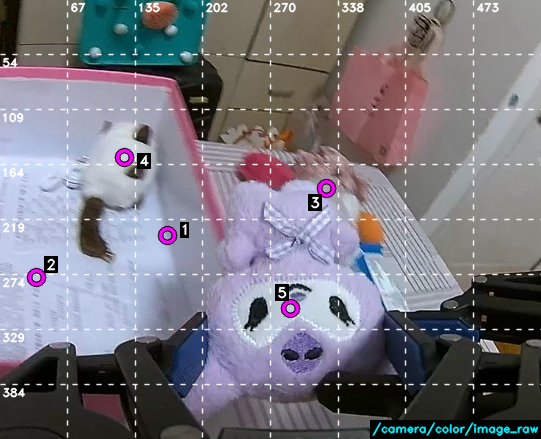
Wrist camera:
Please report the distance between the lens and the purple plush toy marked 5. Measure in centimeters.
14.5

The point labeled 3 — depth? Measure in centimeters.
44.1

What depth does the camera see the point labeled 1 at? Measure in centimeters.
36.2

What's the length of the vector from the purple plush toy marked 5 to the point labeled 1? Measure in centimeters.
24.1

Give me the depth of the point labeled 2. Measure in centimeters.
28.4

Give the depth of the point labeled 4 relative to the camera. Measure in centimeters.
33.7

